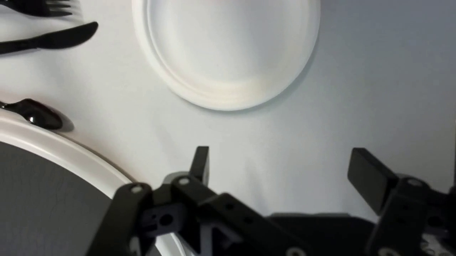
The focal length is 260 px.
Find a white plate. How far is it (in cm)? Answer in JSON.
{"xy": [227, 48], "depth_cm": 23.0}
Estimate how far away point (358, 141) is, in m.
0.26
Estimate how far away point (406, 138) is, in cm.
25.4
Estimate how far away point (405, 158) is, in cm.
26.3
